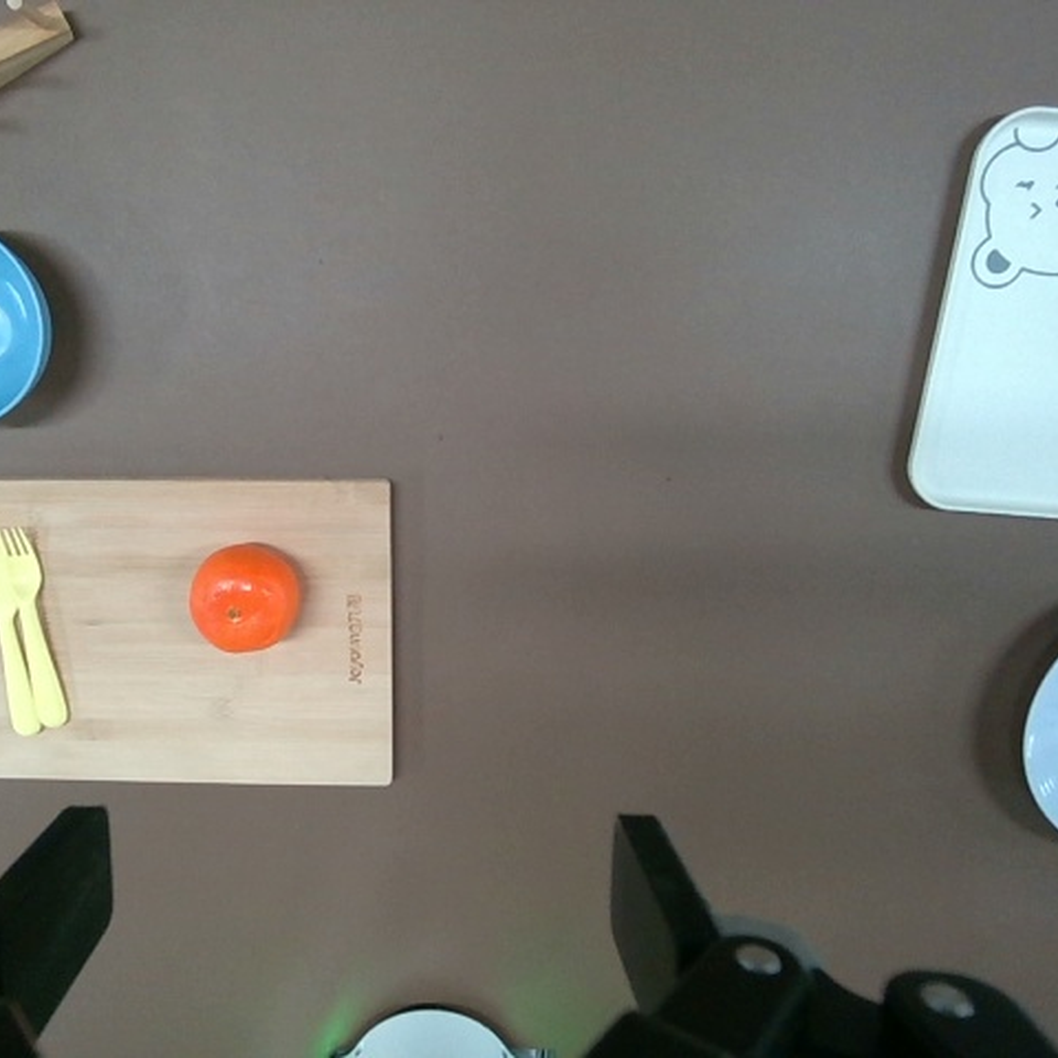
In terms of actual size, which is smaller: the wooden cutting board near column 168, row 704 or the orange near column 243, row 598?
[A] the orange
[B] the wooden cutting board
A

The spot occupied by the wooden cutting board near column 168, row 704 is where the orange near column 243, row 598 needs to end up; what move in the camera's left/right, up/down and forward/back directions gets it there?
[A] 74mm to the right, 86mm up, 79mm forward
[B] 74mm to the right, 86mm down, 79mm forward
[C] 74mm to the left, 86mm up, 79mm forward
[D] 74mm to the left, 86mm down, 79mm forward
D

